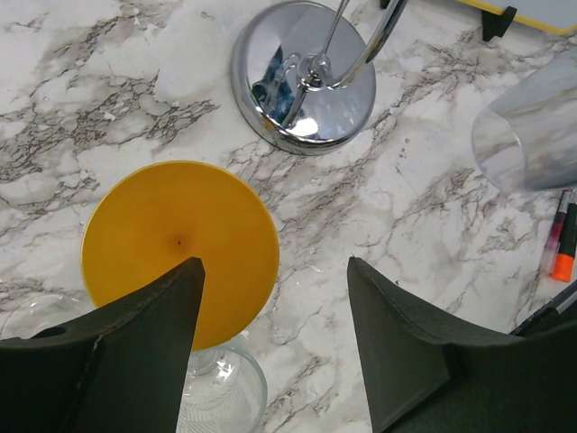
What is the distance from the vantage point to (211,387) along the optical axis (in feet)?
1.032

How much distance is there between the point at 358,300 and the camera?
127 mm

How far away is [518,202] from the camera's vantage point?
448 millimetres

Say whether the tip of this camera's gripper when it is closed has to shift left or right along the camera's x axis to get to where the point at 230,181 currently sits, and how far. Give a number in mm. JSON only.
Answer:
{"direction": "left", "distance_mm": 22}

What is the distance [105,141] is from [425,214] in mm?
331

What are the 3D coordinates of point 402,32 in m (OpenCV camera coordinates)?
(0.125, -0.211, 0.393)

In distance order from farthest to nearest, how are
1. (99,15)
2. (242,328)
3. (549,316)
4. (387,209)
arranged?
(549,316) > (387,209) > (99,15) > (242,328)

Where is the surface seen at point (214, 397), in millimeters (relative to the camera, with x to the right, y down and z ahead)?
(-70, 159, 317)

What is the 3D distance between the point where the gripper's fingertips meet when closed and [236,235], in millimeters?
36

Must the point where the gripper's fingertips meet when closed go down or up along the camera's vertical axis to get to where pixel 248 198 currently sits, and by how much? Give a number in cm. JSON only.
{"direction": "up", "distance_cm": 2.9}

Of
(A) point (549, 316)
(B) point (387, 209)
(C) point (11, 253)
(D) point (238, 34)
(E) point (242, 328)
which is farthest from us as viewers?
(A) point (549, 316)

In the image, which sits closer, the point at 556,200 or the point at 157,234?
the point at 157,234

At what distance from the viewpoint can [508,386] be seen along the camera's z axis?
46mm

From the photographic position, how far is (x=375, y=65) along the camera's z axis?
380mm

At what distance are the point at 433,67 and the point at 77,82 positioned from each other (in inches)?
14.38

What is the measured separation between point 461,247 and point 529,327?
0.154 metres

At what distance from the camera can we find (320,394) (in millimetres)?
353

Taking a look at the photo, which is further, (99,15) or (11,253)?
(99,15)

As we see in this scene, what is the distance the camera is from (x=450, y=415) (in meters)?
0.061

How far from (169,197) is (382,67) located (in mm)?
310

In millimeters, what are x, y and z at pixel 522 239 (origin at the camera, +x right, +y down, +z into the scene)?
(297, 24, 449)

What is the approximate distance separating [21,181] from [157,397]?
0.845 feet

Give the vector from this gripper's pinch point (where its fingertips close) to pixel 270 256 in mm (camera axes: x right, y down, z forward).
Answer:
(-3, -2, 20)

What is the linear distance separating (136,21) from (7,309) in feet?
0.842

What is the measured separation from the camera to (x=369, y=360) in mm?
111

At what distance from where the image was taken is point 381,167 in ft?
1.247

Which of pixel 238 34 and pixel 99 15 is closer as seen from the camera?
pixel 99 15
